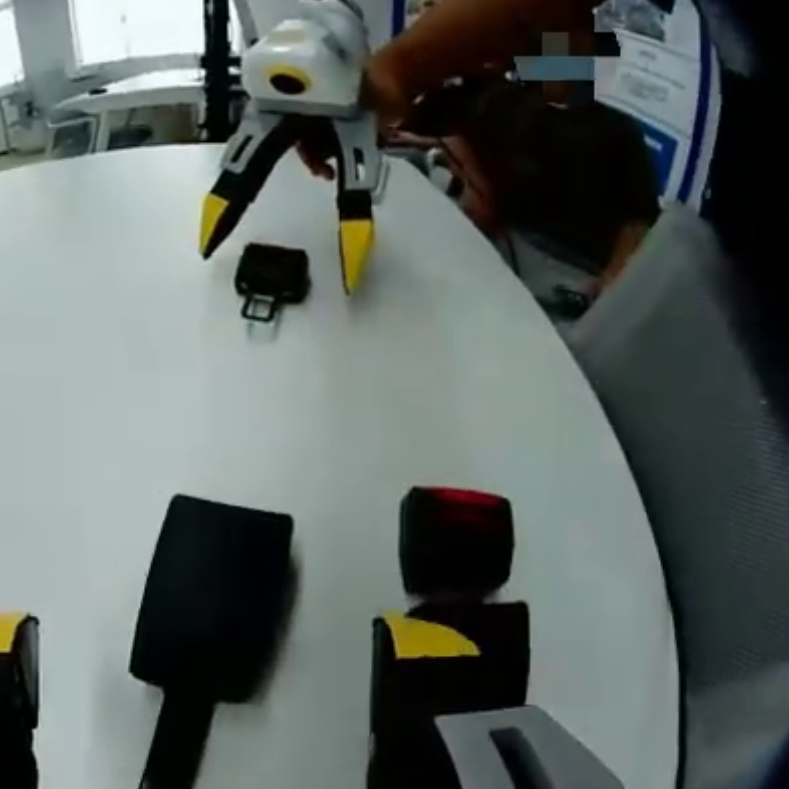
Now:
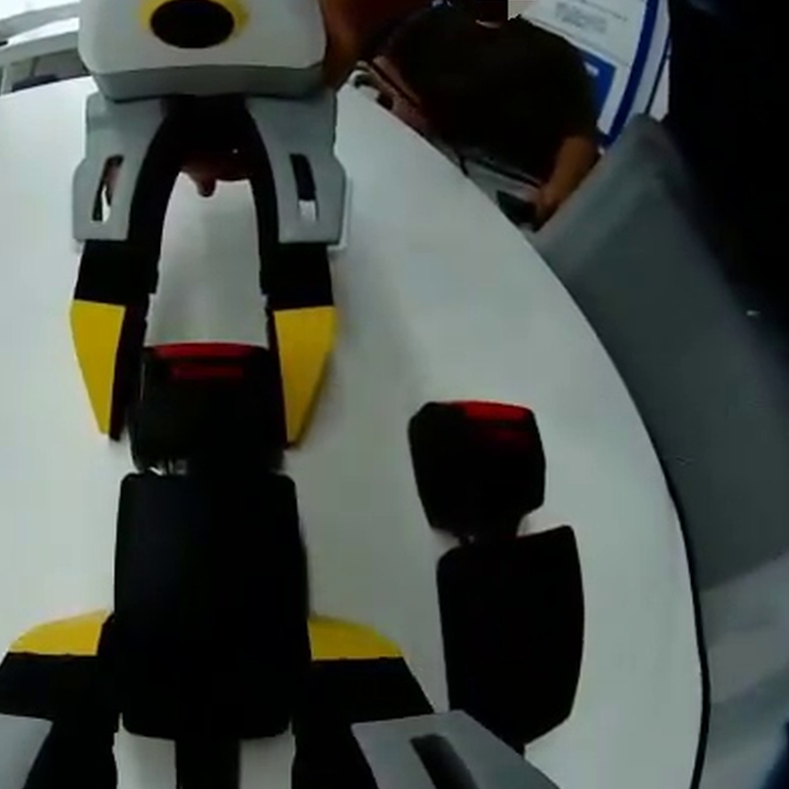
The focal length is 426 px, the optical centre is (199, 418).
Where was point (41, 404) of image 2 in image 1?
[109, 446]
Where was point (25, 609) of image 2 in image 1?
[68, 598]
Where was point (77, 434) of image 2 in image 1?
[135, 474]
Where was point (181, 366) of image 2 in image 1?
moved
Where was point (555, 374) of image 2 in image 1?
[559, 469]
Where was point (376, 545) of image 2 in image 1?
[357, 596]
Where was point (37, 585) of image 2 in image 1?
[82, 582]
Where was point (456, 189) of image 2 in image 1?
[501, 287]
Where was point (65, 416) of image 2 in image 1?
[127, 458]
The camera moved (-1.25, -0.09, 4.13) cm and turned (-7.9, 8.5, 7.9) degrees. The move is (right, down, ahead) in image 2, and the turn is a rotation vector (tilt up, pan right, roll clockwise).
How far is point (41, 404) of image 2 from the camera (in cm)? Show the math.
In image 1: (109, 446)
Lens distortion: too large to triangulate
Depth ≈ 16.7 cm
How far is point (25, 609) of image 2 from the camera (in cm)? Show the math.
In image 1: (68, 598)
Lens distortion: too large to triangulate
Depth ≈ 12.5 cm
